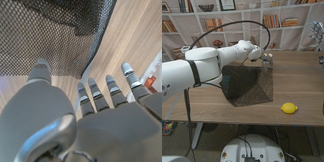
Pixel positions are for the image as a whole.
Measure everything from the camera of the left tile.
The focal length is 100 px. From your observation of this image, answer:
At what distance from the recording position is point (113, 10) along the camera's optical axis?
181mm

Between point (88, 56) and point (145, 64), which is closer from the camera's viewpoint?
point (88, 56)

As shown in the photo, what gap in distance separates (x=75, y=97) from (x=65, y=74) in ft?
0.322

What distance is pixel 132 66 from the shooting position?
32.2cm

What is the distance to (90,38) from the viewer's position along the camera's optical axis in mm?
197

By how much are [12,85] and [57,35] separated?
0.123 meters

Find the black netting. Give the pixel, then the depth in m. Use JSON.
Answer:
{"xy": [9, 36], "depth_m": 0.145}

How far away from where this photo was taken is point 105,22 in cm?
18.8

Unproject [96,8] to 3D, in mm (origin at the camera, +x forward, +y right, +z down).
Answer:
(167, 27, -109)

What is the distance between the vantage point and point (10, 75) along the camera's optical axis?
0.181 metres

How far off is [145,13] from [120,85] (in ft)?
0.697

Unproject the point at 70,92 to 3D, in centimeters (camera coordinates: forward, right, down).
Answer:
(27.8, -2.9, 3.0)

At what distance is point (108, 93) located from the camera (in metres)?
0.368

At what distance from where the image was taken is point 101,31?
196 millimetres

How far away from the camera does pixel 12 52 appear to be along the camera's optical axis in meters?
0.159

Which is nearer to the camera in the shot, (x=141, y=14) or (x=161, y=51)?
(x=141, y=14)

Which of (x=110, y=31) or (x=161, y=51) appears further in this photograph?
(x=161, y=51)

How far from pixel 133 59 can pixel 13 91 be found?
31.9 cm
